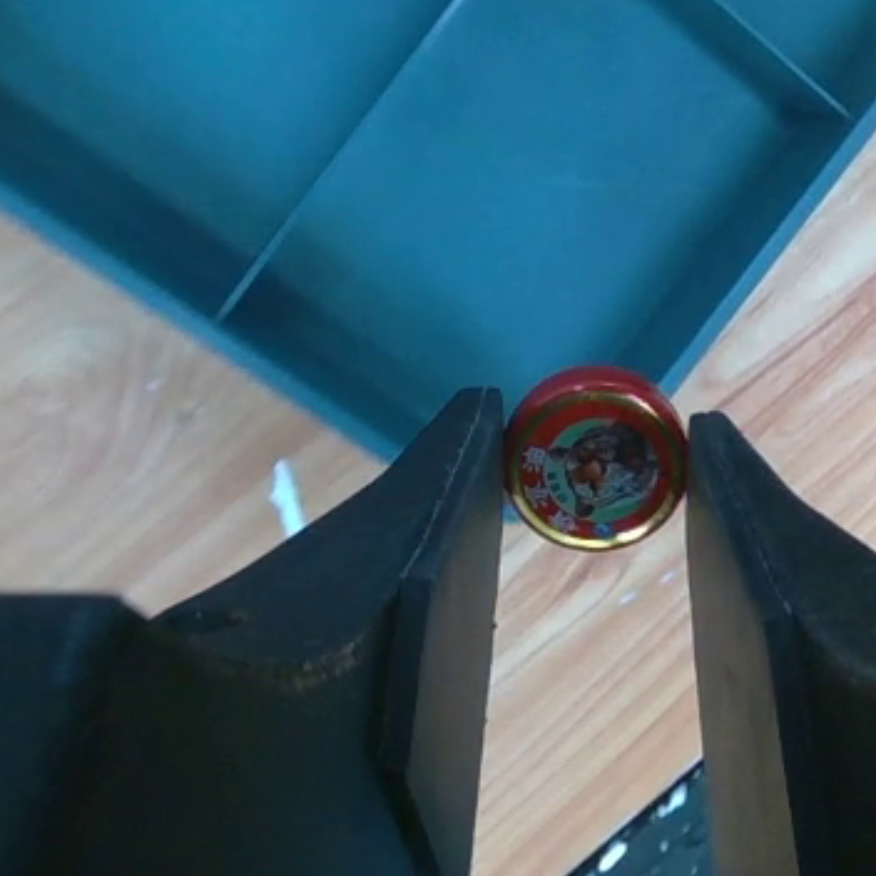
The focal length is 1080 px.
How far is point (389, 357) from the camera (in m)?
0.227
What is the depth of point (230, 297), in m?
0.193
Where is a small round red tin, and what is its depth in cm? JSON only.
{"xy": [598, 446], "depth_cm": 13.7}
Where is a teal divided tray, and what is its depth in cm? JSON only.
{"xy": [414, 6], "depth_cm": 21.5}
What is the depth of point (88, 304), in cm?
21.3
